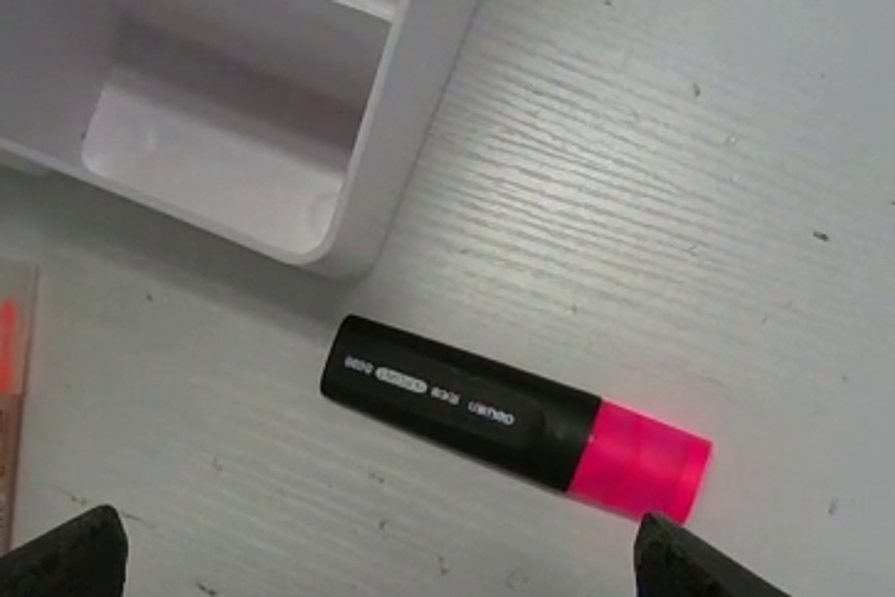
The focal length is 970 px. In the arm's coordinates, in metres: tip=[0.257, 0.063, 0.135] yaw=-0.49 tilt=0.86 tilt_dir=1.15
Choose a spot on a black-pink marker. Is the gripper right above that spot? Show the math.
Black-pink marker: at (516, 418)
Where the gripper would land: (433, 469)
Gap right in the picture: about 0.022 m
Gap up in the picture: about 0.015 m
Picture right, in the arm's axes = (cos(yaw), sin(yaw)) = (cos(-0.49), sin(-0.49)) = (0.882, -0.471)
Picture up, in the arm's axes = (-sin(yaw), cos(yaw)) = (0.471, 0.882)
Move = gap right * picture right + gap up * picture up = 0.022 * (0.882, -0.471) + 0.015 * (0.471, 0.882) = (0.026, 0.003) m
New position = tip + move = (0.257, 0.063) + (0.026, 0.003) = (0.283, 0.066) m
Distance to move = sqrt(0.026^2 + 0.003^2) = 0.026 m
Lined up (within 0.02 m)? 0.026 >= 0.02, so no
